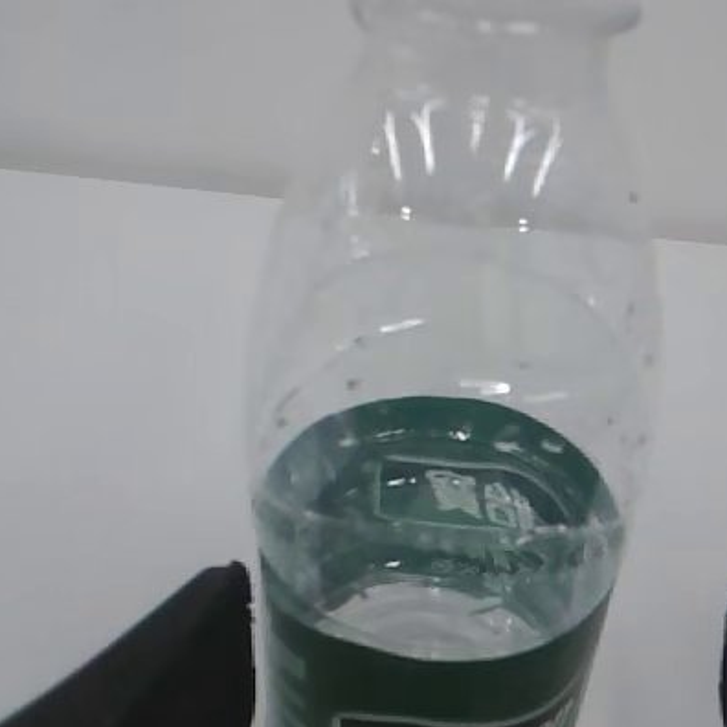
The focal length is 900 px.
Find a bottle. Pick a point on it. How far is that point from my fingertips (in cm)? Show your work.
Where the fingertips would meet: at (485, 596), depth ≈ 12.1 cm
Bottle: at (456, 340), depth ≈ 32.9 cm
Ahead = object depth - fingertip depth = 32.9 - 12.1 = 20.8 cm
Right of the fingertips ≈ -1.3 cm
Down from the fingertips ≈ -5.0 cm
Straight-line distance = √(ahead² + right² + down²) = √(20.8² + (-1.3)² + (-5.0)²) = 21.4 cm
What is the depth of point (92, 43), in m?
0.39
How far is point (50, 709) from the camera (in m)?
0.08
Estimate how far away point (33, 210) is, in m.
0.38
